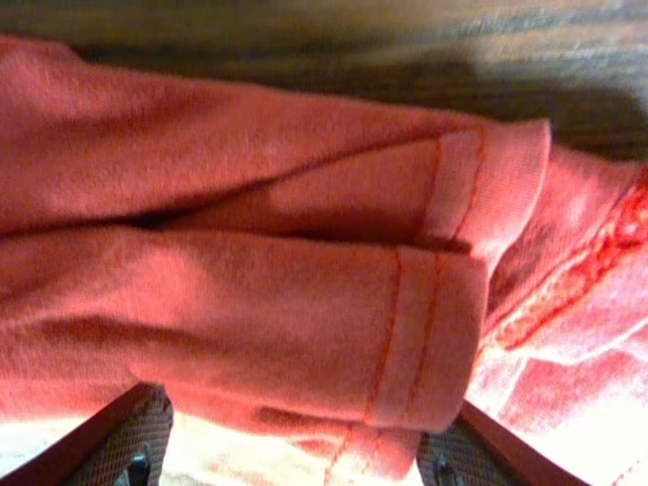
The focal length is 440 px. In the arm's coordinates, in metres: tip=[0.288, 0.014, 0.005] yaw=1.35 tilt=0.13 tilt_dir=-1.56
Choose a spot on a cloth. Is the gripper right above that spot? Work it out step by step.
Cloth: pixel (289, 254)
Where the gripper would land: (289, 402)
Offset right in the image ~ 0.002 m
Offset up in the image ~ 0.041 m
Image right, in the arm's axes = (cos(yaw), sin(yaw)) = (cos(1.35), sin(1.35)) = (0.219, 0.976)
Image up, in the arm's axes = (-sin(yaw), cos(yaw)) = (-0.976, 0.219)
Move = offset right * image right + offset up * image up = 0.002 * (0.219, 0.976) + 0.041 * (-0.976, 0.219) = (-0.040, 0.011) m
New position = tip + move = (0.288, 0.014) + (-0.040, 0.011) = (0.248, 0.025) m
Distance to move = sqrt((-0.040)**2 + 0.011**2) = 0.041 m
Lined up (within 0.02 m)? 0.041 >= 0.02, so no
